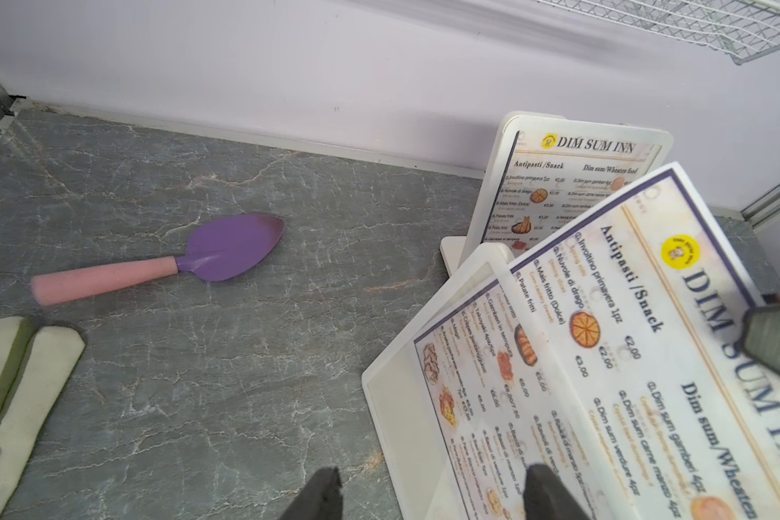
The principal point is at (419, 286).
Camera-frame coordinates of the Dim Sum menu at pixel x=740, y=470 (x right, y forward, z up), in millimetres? [122, 138, -67]
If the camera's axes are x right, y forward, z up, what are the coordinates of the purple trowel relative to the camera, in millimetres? [-218, 389, 39]
